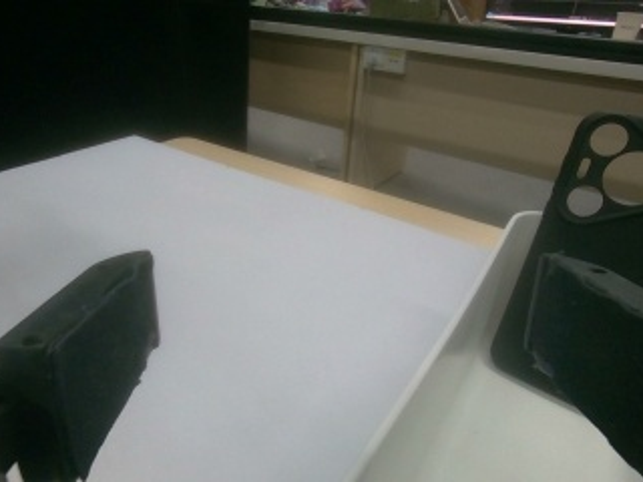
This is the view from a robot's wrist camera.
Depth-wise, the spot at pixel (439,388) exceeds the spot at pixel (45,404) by 13.6 cm.
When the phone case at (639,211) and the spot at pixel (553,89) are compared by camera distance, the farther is the spot at pixel (553,89).
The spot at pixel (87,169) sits 52.3 cm from the camera.
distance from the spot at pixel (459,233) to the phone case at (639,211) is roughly 24.4 cm
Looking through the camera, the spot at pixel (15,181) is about 48.0 cm away.
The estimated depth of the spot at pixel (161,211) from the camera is 44.4 cm.
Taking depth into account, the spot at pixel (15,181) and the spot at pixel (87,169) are 7.8 cm apart.
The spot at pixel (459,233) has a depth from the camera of 48.2 cm.
